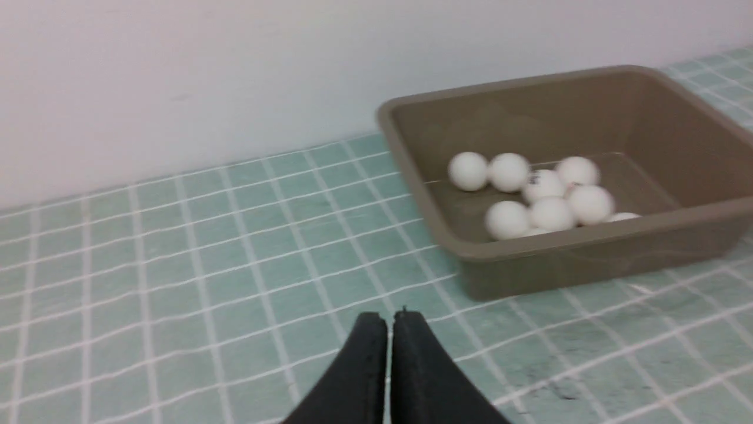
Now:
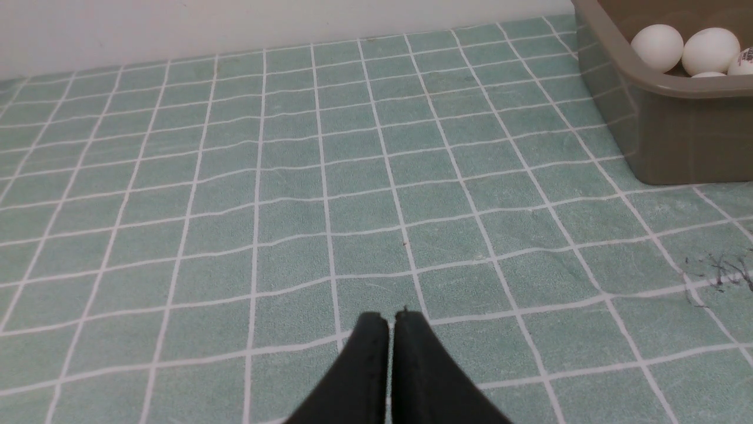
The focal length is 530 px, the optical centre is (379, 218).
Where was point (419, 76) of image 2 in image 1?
[282, 204]
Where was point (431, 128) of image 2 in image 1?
[299, 260]
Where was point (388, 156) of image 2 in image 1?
[265, 294]
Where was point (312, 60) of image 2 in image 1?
[179, 193]
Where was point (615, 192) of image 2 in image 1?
[452, 311]
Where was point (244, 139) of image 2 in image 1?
[127, 290]
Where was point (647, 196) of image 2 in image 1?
[476, 313]
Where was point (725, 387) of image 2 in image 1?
out of view
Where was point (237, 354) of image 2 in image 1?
out of view
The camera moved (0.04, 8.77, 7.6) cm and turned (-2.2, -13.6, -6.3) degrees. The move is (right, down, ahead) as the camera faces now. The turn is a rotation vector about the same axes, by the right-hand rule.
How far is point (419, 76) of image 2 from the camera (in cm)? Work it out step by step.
Same point in image 1: (282, 204)
Lens distortion: small
Without the rotation = (282, 204) rotated by (2.2, 13.6, 6.3) degrees = (412, 180)
Disparity in y = 180 - 76 = 104 px
Pixels from centre = 180 - 218 = -38 px
Depth = (focal length × move down - pixels from centre × move ahead) / disparity = (530 × 8.77 - (-38) × 7.6) / 104 = (4648.1 - (-288.8)) / 104 = 4936.9 / 104 = 47.5 cm
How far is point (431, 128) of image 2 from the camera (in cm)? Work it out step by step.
Same point in image 1: (299, 260)
Lens distortion: small
Without the rotation = (299, 260) rotated by (2.2, 13.6, 6.3) degrees = (422, 237)
Disparity in y = 237 - 128 = 109 px
Pixels from centre = 237 - 218 = 19 px
Depth = (focal length × move down - pixels from centre × move ahead) / disparity = (530 × 8.77 - 19 × 7.6) / 109 = (4648.1 - 144.4) / 109 = 4503.7 / 109 = 41.3 cm
